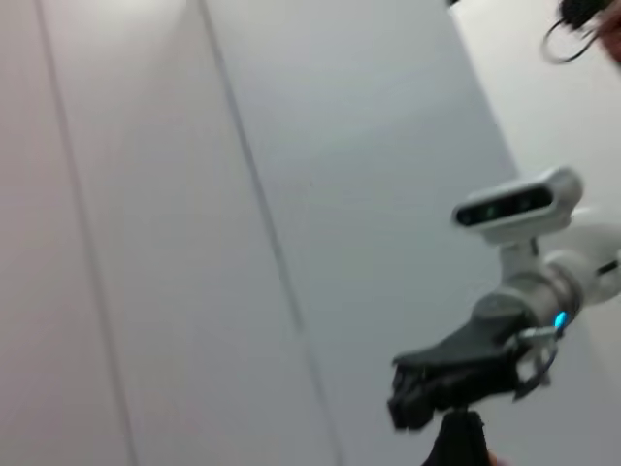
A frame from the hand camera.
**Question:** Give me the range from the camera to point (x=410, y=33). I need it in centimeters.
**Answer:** 96.4cm

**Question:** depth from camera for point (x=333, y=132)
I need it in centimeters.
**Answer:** 101.2cm

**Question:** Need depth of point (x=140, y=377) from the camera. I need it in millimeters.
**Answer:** 696mm

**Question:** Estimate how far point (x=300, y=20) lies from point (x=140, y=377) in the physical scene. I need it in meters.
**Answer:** 0.677m

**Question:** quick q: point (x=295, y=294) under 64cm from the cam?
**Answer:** No

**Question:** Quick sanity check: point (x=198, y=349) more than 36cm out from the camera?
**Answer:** Yes

